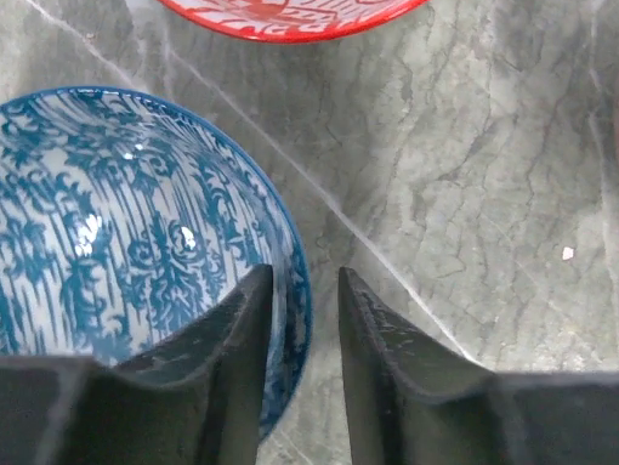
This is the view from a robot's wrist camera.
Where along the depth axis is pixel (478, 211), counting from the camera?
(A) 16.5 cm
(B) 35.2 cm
(A) 16.5 cm
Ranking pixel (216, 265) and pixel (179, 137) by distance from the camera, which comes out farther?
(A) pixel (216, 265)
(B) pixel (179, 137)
(A) pixel (216, 265)
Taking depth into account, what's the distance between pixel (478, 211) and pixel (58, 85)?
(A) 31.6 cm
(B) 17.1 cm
(B) 17.1 cm
